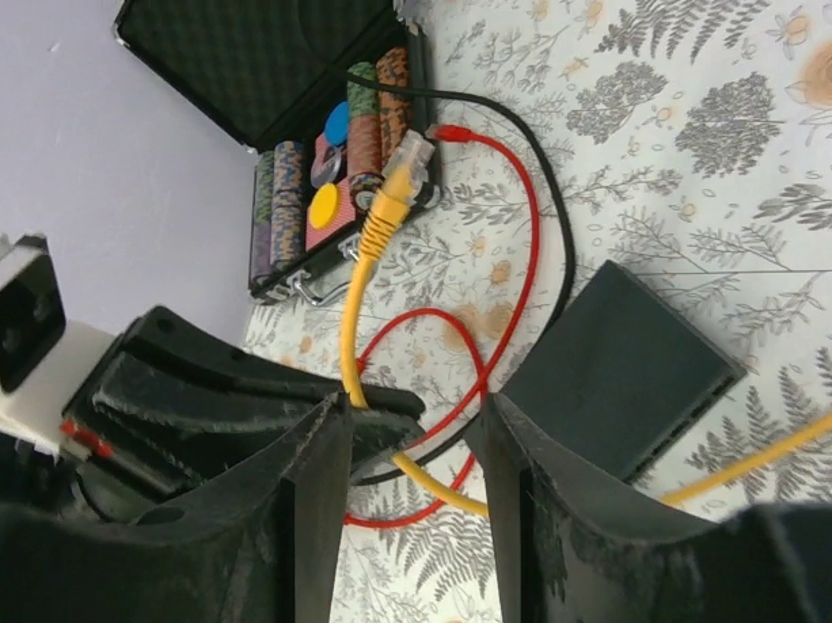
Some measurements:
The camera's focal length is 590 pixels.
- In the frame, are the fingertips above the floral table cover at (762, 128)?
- No
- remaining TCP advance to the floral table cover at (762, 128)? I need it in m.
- Approx. 0.220 m
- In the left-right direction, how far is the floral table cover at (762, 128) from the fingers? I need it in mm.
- Right by 196 mm
